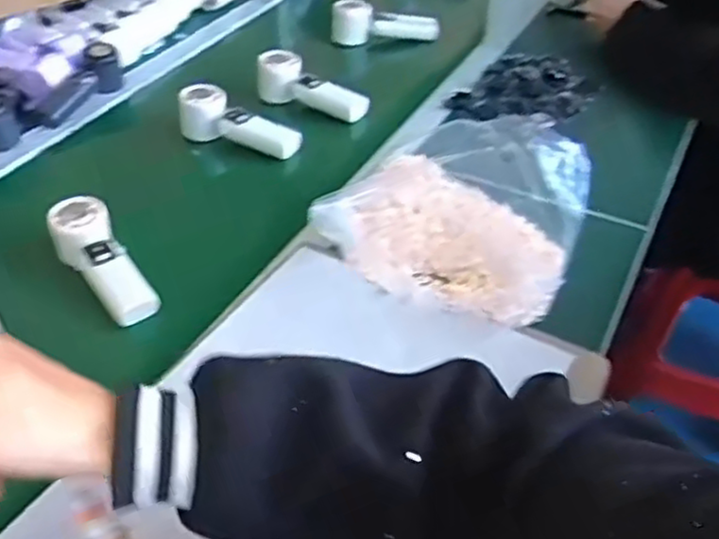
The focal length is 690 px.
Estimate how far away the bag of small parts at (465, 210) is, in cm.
74.6
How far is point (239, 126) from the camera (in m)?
0.89
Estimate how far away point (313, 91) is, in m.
0.95
